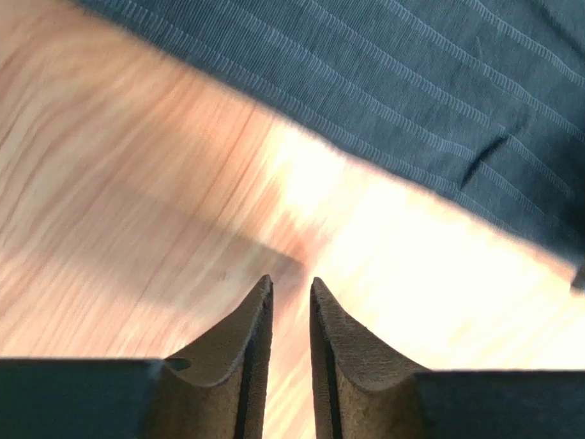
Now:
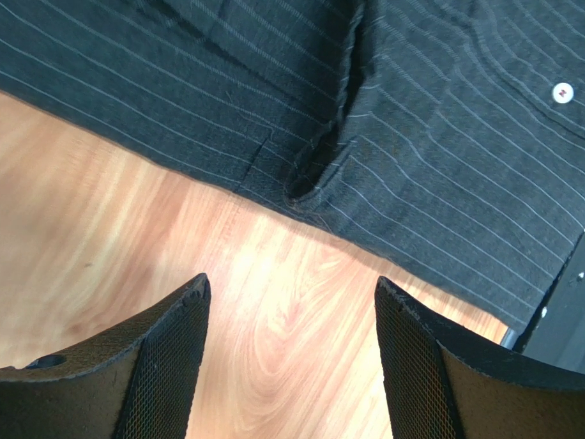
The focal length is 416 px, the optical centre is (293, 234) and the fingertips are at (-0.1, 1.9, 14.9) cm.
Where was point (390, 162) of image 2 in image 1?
out of view
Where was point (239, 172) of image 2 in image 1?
[459, 170]
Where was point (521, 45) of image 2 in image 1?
out of view
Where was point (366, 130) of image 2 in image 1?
out of view
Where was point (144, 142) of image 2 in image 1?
[331, 121]
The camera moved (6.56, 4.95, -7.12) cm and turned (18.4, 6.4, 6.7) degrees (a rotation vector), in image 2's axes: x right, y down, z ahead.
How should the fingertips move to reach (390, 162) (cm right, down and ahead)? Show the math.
Match in image 1: out of view, so can't triangulate
Depth ≈ 20.7 cm
Right of the camera = (x - centre x) × depth / focal length = (390 - 293) × 20.7 / 416 = 4.8 cm
Down from the camera = (y - centre y) × depth / focal length = (162 - 234) × 20.7 / 416 = -3.6 cm
Offset = (right, down, depth) - fingertips = (4.8, -3.6, 20.7) - (-0.1, 1.9, 14.9) = (4.9, -5.5, 5.8) cm
Between the fingers? no
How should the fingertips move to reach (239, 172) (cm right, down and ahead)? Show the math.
Match in image 1: (459, 170)
Lens distortion: small
With the camera's turn undone = (459, 170) rotated by (-18.4, -6.4, -6.7) degrees = (406, 289)
Parallax in x = 406 - 239 = 167 px
Pixels from centre = 406 - 293 = 113 px
Depth = (focal length × move right - pixels from centre × move ahead) / parallax = (416 × 6.56 - 113 × (-7.12)) / 167 = (2728.96 - (-804.56)) / 167 = 3533.52 / 167 = 21.2 cm
Right of the camera = (x - centre x) × depth / focal length = (239 - 293) × 21.2 / 416 = -2.8 cm
Down from the camera = (y - centre y) × depth / focal length = (172 - 234) × 21.2 / 416 = -3.2 cm
Offset = (right, down, depth) - fingertips = (-2.8, -3.2, 21.2) - (-0.1, 1.9, 14.9) = (-2.7, -5.1, 6.3) cm
Between the fingers? no
